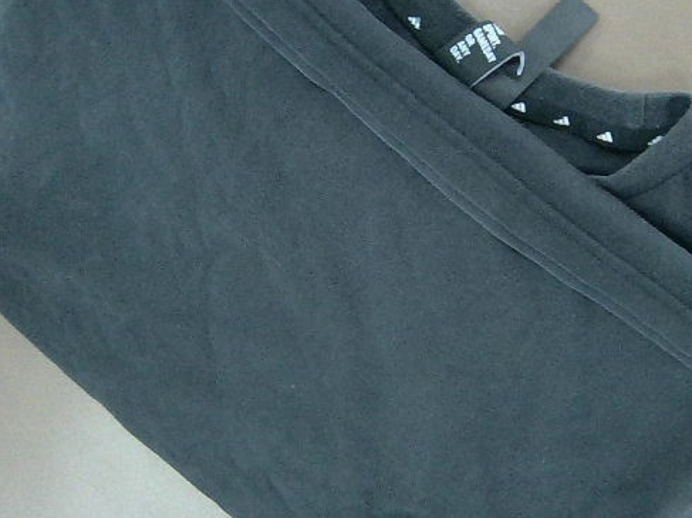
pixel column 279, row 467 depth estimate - 40 cm
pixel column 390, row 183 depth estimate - 31 cm
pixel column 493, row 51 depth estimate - 27 cm
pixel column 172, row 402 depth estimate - 43 cm
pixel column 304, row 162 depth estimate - 33 cm
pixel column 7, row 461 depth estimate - 52 cm
